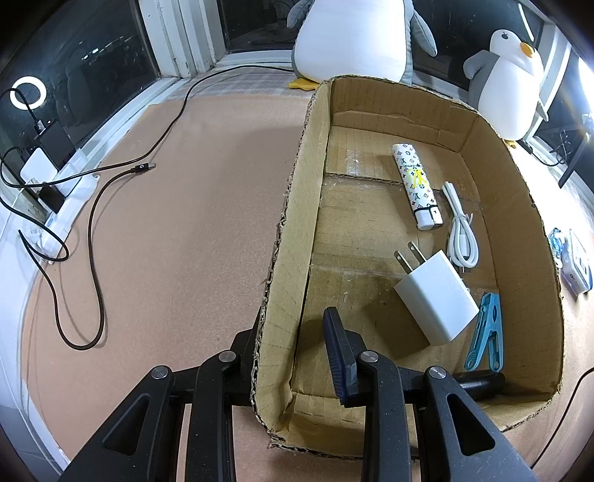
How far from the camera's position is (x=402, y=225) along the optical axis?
0.518 ft

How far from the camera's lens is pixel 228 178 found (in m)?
0.19

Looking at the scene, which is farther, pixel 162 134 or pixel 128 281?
pixel 162 134

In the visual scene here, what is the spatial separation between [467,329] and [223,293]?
16.9 centimetres

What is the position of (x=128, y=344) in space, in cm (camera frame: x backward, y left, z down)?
(-12.7, 12.8, 7.0)

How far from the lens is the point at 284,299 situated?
0.316 ft

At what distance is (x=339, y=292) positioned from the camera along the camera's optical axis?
0.450 feet

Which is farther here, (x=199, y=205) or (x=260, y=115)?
(x=260, y=115)

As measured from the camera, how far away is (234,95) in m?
0.27

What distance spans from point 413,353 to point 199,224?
0.18m

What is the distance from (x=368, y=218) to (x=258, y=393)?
0.14m

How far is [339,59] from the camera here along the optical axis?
20.9cm

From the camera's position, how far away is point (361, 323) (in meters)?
0.13

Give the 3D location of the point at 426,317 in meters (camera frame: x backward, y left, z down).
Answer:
(-0.108, -0.071, 0.035)

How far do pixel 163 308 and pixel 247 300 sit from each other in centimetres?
6.6

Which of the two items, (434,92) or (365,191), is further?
(434,92)

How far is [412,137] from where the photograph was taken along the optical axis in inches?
7.94

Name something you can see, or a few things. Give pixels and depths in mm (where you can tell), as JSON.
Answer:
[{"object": "white plug charger", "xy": [436, 297], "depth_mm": 107}, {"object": "black cylinder", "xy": [483, 382]}, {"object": "blue clothespin", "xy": [486, 334], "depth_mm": 103}, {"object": "cardboard box", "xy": [297, 208], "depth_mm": 110}, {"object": "black cable", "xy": [90, 230]}, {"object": "coiled white cable", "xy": [460, 230]}]
